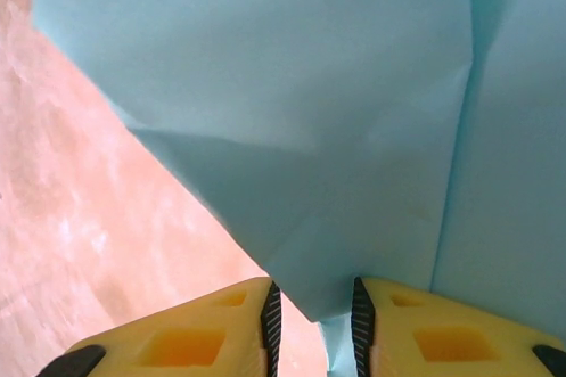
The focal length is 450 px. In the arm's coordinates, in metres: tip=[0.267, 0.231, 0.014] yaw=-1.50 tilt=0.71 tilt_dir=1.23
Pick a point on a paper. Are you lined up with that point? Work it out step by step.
Paper: pixel (265, 10)
Where the gripper would land, going straight down: (321, 299)
Error right in the image ≈ 0.006 m (measured in the arm's xy plane; from this camera angle, the point appears left of the landing spot)
Error up in the image ≈ 0.058 m
Image right, in the arm's axes = (cos(yaw), sin(yaw)) = (cos(-1.50), sin(-1.50)) = (0.071, -0.997)
Image up, in the arm's axes = (-sin(yaw), cos(yaw)) = (0.997, 0.071)
Move = error right × image right + error up × image up = 0.006 × (0.071, -0.997) + 0.058 × (0.997, 0.071) = (0.058, -0.002) m
New position = tip + move = (0.267, 0.231) + (0.058, -0.002) = (0.325, 0.229) m
Length of the move = √(0.058² + (-0.002)²) = 0.058 m
Lined up (within 0.02 m)? 0.058 ≥ 0.02, so no
